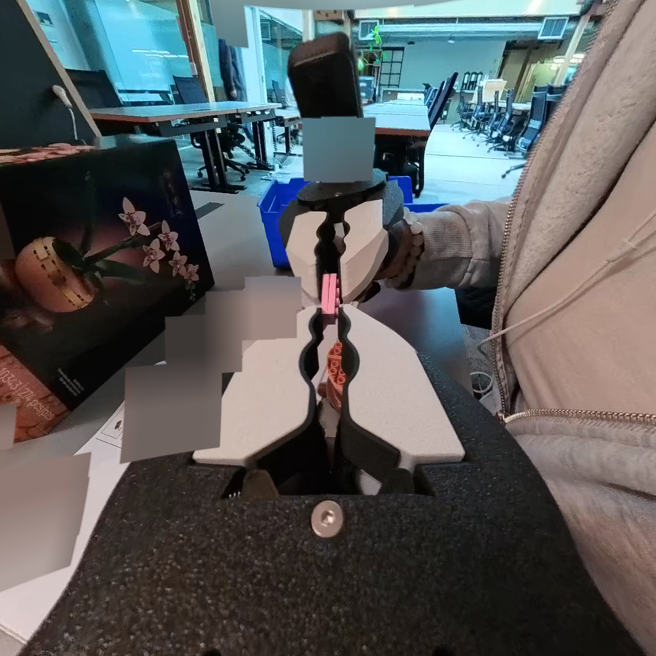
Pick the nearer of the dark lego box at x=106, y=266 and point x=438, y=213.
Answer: dark lego box at x=106, y=266
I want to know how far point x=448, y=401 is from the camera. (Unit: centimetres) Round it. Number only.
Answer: 8
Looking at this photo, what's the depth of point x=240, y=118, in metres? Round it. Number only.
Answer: 2.89
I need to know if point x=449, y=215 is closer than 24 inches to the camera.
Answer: Yes.
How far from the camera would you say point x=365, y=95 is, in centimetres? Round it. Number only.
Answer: 473
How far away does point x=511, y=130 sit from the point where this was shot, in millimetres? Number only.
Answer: 4542
